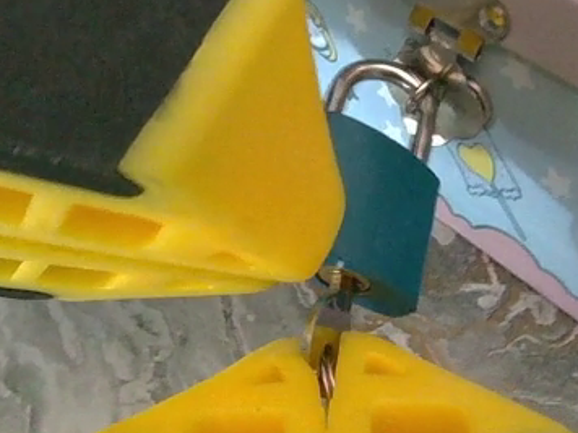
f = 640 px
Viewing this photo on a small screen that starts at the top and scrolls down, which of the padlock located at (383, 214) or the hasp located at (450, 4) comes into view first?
the hasp
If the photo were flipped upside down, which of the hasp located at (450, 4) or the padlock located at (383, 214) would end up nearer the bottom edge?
the hasp
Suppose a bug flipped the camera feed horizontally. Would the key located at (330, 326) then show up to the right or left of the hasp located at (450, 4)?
right
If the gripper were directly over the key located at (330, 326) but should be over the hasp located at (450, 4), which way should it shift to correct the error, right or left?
right
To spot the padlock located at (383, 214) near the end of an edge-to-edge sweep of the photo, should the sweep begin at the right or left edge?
left
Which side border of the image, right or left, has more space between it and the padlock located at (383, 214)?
left
